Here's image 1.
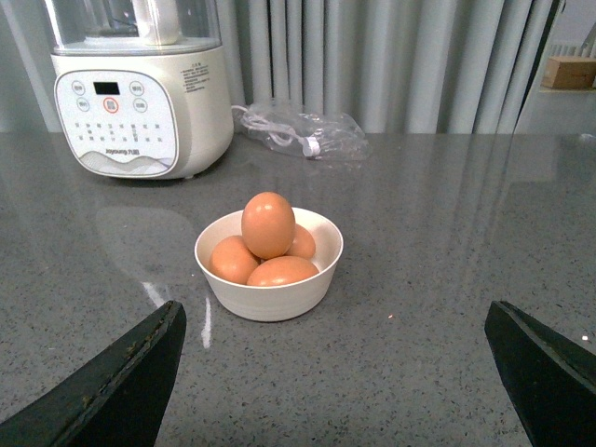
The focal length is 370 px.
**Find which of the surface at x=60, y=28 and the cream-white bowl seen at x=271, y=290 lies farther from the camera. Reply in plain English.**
Farther: the surface at x=60, y=28

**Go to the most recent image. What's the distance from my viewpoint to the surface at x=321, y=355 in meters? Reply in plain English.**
It's 0.261 metres away.

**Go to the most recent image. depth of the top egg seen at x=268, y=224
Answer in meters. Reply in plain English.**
Estimated at 0.277 metres.

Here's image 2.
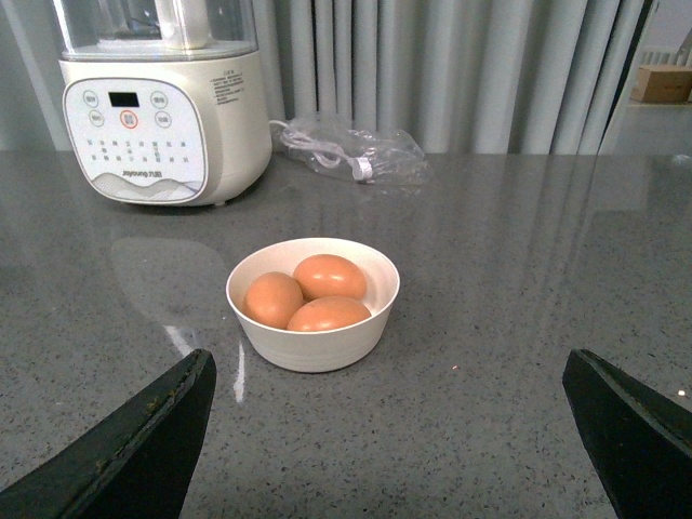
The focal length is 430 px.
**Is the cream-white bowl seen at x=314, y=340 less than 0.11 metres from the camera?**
No

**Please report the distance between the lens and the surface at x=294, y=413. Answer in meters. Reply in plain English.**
Approximately 0.258 metres.

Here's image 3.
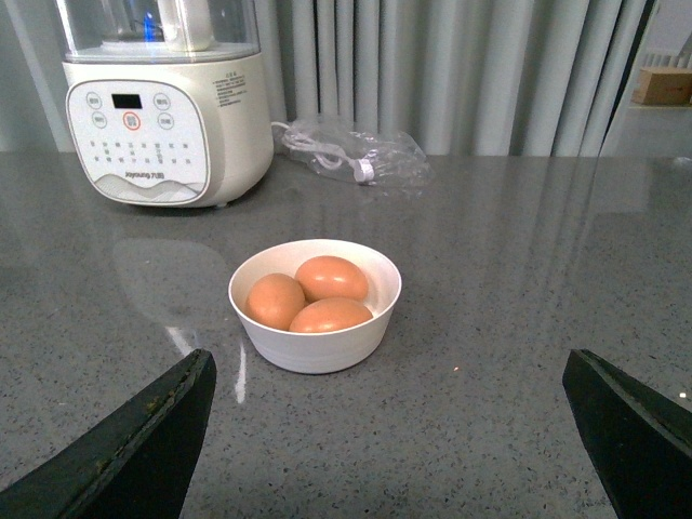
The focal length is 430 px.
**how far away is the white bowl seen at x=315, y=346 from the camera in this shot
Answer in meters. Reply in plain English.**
Approximately 0.258 metres.

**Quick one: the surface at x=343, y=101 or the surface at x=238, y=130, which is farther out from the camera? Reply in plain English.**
The surface at x=343, y=101 is deeper.

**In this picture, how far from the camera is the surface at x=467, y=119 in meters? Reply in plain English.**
Depth: 0.726 metres.

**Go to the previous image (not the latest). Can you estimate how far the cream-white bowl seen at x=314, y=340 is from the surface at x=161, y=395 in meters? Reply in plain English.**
That's roughly 0.176 metres.

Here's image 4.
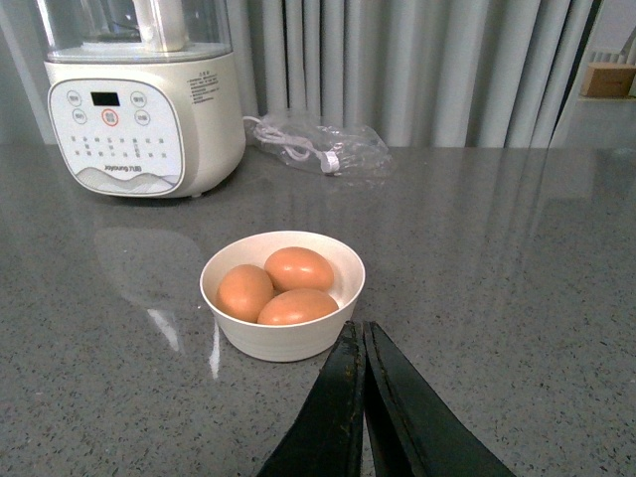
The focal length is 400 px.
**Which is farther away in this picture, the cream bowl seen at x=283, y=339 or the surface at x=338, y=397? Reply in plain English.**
Looks like the cream bowl seen at x=283, y=339.

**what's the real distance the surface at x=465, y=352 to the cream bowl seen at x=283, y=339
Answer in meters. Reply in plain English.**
Estimated: 0.134 metres.

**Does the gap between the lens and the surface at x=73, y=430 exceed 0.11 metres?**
Yes

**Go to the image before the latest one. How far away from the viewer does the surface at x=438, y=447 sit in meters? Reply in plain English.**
It's about 0.239 metres away.

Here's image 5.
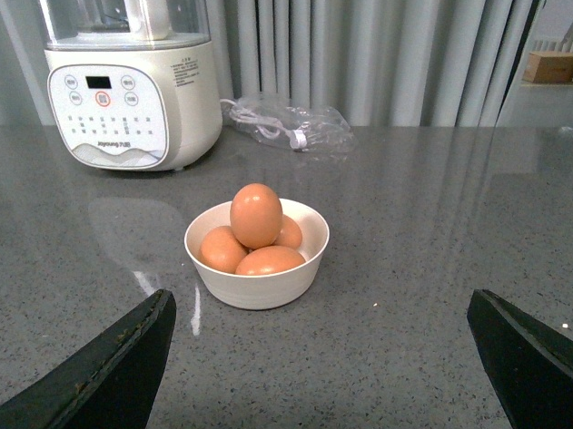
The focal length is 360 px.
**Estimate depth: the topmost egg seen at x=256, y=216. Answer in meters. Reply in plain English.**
0.277 metres.

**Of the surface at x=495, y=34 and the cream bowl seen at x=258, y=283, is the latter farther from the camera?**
No

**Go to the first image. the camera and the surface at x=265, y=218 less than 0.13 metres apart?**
No

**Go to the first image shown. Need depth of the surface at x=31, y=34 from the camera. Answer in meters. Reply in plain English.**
Around 0.651 metres.

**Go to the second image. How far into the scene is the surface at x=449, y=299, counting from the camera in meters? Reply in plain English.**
The depth is 0.359 metres.

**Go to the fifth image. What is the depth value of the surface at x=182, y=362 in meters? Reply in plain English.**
I'd estimate 0.246 metres.

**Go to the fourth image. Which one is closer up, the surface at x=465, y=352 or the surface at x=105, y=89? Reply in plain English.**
The surface at x=465, y=352 sits closer.

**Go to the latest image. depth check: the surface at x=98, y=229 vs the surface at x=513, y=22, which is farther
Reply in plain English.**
The surface at x=513, y=22, I'd say.

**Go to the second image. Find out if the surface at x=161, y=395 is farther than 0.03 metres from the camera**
Yes

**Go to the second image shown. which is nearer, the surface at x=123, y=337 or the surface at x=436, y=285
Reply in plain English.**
Should be the surface at x=123, y=337.

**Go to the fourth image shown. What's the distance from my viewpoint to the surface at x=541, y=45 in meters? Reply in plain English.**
The surface at x=541, y=45 sits about 0.622 metres away.

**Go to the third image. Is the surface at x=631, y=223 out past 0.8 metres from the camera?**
No

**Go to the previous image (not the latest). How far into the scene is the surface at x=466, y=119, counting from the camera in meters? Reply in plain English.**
Maybe 0.701 metres.

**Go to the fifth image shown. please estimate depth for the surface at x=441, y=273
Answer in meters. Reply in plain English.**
The camera is 0.325 metres from the surface at x=441, y=273.

